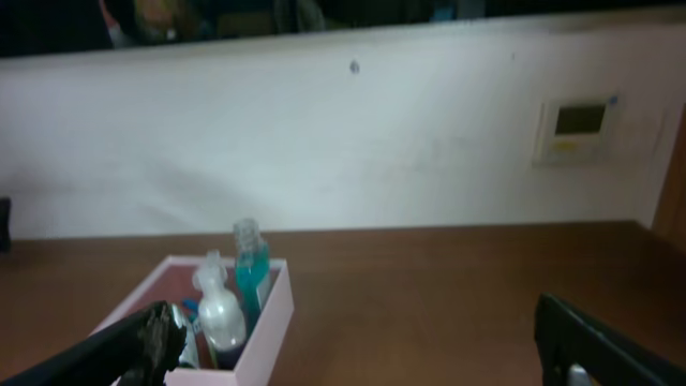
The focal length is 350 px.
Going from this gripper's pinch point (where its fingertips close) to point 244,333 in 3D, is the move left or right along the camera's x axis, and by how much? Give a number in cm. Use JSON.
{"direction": "left", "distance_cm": 10.6}

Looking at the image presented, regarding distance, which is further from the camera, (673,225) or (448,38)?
(673,225)

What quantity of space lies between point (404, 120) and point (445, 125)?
78 mm

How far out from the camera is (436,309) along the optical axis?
1.732 feet

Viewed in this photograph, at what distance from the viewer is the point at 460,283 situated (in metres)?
0.578

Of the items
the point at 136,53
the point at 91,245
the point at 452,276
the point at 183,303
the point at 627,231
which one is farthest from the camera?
the point at 91,245

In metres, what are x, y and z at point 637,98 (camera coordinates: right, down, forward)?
(0.535, -0.169, 0.619)

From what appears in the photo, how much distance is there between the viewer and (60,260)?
723mm

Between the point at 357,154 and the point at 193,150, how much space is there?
13.30 inches

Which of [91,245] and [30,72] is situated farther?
[91,245]

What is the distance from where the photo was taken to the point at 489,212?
732mm

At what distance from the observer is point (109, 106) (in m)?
0.688

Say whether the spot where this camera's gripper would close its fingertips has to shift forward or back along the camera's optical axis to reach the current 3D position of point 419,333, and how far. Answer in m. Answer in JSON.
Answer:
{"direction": "forward", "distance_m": 0.392}

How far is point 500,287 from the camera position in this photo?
561mm

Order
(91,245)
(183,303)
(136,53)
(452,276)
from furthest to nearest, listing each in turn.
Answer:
(91,245), (136,53), (452,276), (183,303)

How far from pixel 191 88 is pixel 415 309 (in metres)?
0.566

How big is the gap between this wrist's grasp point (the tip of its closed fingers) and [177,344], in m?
0.046

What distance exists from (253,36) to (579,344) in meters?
0.676

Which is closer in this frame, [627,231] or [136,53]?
[136,53]

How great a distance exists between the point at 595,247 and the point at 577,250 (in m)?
0.040

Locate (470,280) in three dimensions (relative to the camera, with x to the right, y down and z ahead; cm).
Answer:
(21.9, 14.8, 58.2)

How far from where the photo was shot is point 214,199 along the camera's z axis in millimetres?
761

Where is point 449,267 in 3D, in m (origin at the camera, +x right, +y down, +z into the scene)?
(0.196, 0.135, 0.619)

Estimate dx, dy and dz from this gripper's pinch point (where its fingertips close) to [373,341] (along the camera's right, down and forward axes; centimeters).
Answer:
(4.7, 17.2, 38.6)

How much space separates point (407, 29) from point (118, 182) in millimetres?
676

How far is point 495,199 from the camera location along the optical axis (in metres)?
0.719

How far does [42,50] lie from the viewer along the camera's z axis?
2.199 ft
